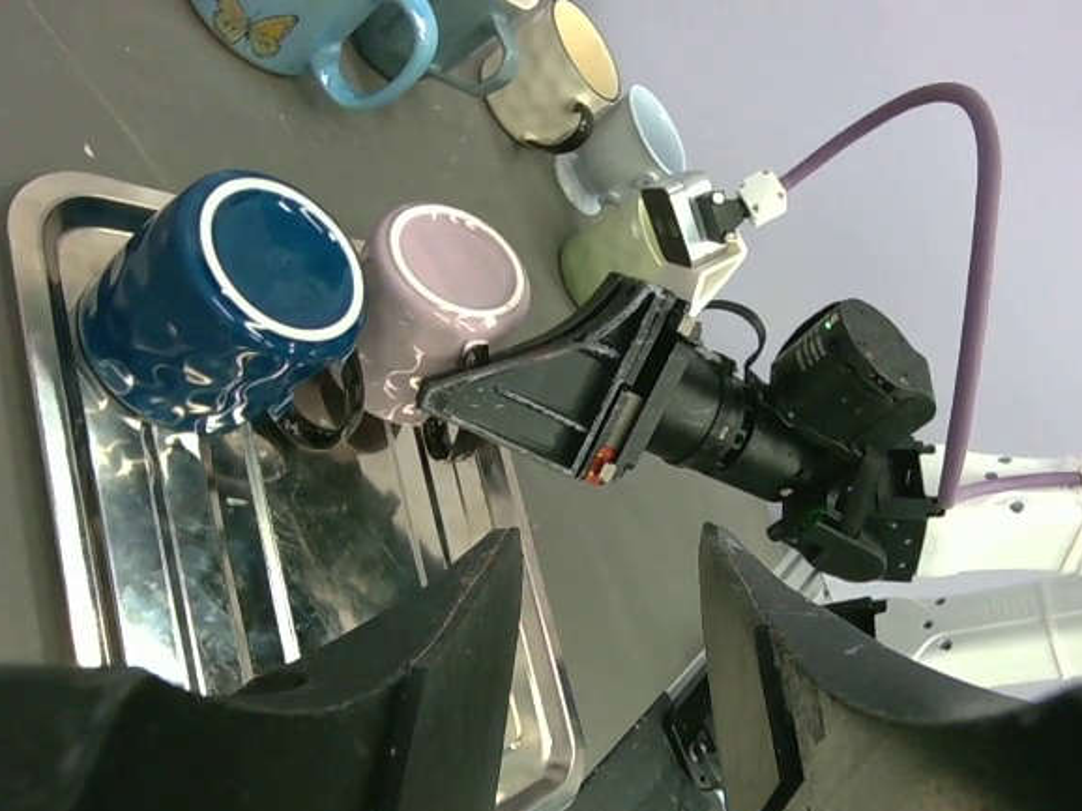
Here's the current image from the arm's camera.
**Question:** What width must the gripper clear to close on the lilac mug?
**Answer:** Approximately 6.4 centimeters

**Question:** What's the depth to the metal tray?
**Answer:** Approximately 32.1 centimeters

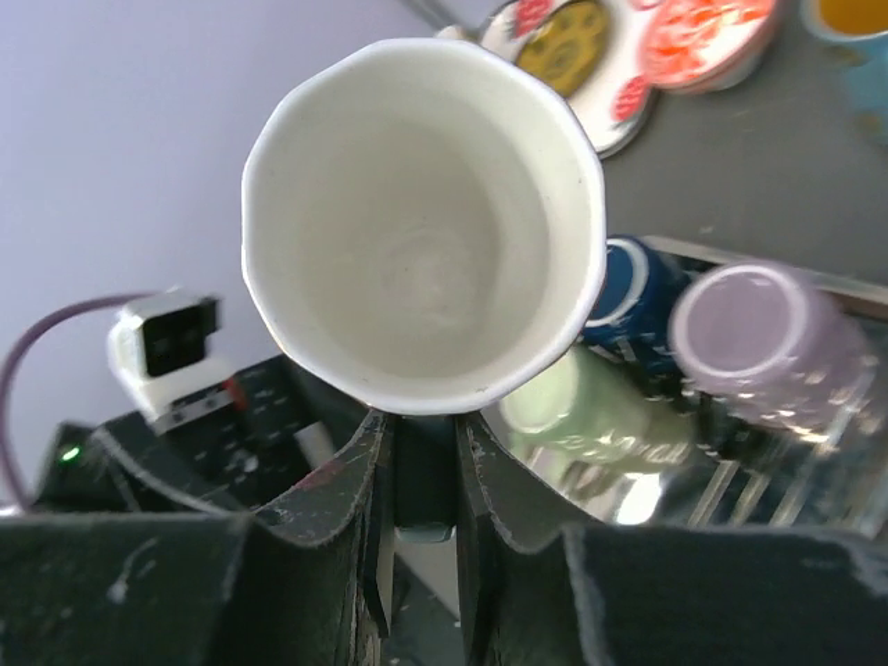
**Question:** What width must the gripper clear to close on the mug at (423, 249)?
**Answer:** Approximately 7.8 centimeters

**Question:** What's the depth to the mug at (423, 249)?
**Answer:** Approximately 15.3 centimeters

